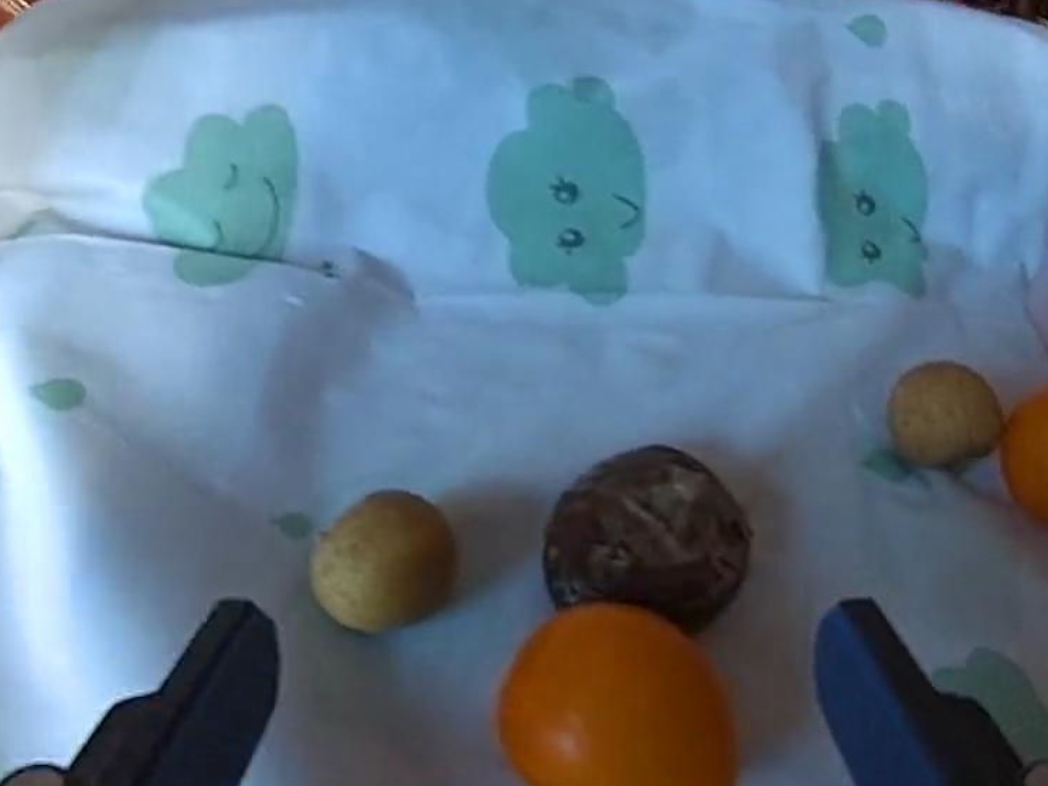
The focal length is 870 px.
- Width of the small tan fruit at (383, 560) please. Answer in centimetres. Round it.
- The small tan fruit at (383, 560): about 3 cm.
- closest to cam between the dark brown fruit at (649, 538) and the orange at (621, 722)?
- Looks like the orange.
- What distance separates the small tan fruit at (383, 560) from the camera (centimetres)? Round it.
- I'd say 14 cm.
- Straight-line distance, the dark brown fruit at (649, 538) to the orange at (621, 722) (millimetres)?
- That's roughly 39 mm.
